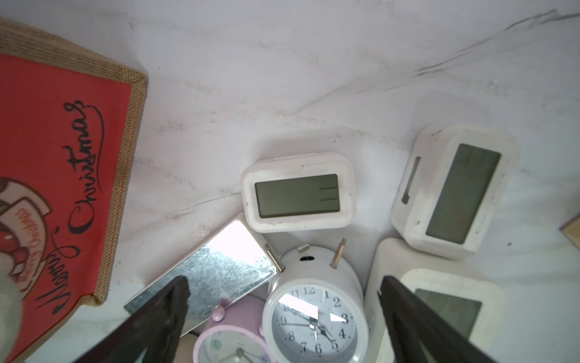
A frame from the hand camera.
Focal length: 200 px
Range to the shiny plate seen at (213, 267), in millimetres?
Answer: Looks like 186 millimetres.
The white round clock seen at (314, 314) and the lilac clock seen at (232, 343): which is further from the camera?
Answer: The farther one is the lilac clock.
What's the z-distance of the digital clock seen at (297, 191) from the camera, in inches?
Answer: Maybe 6.3 inches.
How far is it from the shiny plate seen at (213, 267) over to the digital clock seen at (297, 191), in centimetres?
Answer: About 10.5 centimetres, straight-line.
